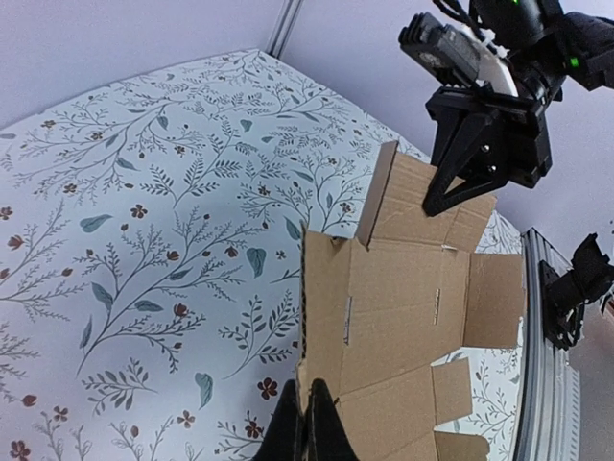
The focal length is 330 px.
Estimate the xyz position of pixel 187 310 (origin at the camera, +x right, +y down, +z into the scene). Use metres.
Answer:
(-0.095, 0.069, 0.250)

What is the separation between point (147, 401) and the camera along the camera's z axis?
191 millimetres

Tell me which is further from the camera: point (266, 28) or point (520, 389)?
point (266, 28)

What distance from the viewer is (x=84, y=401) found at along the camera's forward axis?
0.171 meters

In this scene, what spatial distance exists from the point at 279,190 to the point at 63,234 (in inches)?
9.51

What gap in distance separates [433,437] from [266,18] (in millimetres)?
775

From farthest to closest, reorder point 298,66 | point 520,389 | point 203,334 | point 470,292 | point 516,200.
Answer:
point 298,66 → point 516,200 → point 520,389 → point 470,292 → point 203,334

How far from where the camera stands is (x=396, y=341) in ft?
0.713

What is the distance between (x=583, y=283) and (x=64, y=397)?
66.8 cm

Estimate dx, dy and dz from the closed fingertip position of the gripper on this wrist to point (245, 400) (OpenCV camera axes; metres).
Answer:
(-0.045, 0.079, 0.128)

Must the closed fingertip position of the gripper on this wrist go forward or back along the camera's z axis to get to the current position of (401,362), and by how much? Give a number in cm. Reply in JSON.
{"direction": "forward", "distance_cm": 13.0}

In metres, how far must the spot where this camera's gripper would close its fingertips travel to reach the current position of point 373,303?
0.117

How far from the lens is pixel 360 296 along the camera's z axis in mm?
195

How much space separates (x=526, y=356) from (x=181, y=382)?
435 mm

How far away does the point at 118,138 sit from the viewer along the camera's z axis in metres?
0.339

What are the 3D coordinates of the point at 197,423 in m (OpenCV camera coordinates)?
(-0.076, 0.141, 0.196)

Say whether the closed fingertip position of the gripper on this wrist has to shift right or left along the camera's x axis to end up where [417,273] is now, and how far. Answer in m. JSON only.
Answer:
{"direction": "right", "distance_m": 0.082}

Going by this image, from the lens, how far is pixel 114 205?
283 millimetres

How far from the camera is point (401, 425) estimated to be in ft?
0.712

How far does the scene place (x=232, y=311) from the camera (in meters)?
0.265

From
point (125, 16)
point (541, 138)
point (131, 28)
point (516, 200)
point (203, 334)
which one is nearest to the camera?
point (541, 138)

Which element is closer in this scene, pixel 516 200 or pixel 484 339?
pixel 484 339

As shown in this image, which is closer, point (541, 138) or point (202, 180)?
point (541, 138)

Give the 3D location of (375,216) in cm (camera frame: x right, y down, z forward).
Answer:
(4.3, -0.6, 19.3)

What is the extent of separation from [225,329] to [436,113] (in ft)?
0.795

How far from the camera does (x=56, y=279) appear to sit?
8.46 inches

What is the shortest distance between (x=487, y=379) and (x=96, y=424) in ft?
1.276
